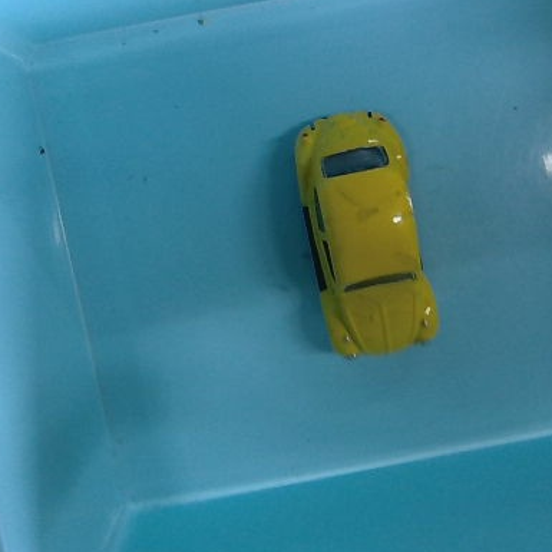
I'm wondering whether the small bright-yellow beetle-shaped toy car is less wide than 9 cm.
yes
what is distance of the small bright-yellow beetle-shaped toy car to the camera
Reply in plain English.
I'd estimate 27.9 cm.
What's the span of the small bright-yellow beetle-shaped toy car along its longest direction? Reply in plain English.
I'd say 10.3 cm.
